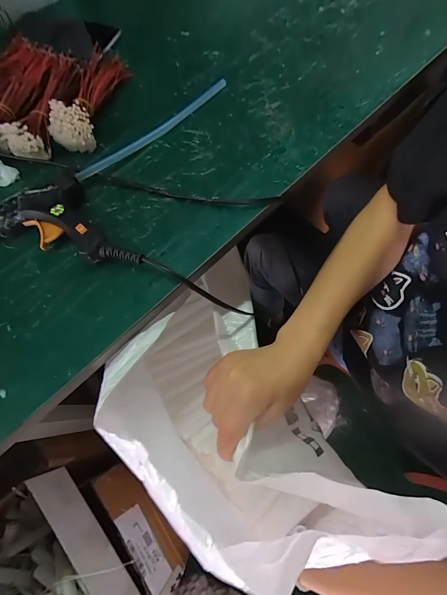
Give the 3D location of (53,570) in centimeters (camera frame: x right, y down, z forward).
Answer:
(-27.2, 43.7, 45.8)

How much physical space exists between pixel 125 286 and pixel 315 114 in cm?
27.6

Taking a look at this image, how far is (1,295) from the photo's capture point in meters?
0.260

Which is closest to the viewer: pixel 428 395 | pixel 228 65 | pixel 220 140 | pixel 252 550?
pixel 252 550

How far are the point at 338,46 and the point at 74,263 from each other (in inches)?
16.03

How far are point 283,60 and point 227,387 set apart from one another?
1.277 ft

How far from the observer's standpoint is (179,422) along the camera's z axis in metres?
0.407

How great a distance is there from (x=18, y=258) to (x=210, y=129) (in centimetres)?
23.7

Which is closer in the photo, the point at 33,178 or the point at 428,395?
the point at 428,395

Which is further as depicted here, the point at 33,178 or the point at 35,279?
the point at 33,178

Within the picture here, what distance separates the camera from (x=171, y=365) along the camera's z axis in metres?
0.439

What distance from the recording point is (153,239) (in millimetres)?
270

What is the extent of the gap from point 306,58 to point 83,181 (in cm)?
30.3

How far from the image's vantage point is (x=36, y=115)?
30.7 centimetres

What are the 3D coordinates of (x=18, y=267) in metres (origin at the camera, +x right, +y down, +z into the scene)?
(-0.193, -0.028, 0.269)

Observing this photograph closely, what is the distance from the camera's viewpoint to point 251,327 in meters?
0.332

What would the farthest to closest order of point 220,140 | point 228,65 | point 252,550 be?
point 228,65 → point 220,140 → point 252,550

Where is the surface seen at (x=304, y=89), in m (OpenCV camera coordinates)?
(0.094, -0.241, 0.332)

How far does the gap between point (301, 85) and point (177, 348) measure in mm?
384

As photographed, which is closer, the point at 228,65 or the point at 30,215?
the point at 30,215

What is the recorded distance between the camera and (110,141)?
12.68 inches

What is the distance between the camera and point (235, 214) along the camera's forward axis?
27.4 cm

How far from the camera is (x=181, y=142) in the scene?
0.310 meters
